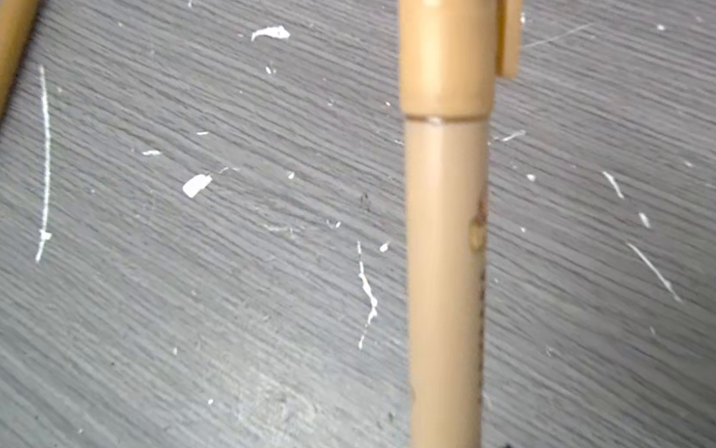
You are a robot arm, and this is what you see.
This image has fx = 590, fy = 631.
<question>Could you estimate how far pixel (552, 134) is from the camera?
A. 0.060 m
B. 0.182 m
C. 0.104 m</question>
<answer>B</answer>
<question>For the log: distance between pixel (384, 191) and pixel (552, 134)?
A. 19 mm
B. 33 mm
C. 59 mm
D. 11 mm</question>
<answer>C</answer>
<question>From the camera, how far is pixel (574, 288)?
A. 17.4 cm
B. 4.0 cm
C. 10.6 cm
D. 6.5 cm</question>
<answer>A</answer>
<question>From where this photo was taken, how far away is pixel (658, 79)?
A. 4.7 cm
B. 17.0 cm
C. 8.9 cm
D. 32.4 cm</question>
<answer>B</answer>
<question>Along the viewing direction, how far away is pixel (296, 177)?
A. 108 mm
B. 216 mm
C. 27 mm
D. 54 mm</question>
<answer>B</answer>
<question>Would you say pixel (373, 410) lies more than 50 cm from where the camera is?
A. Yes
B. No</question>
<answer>B</answer>
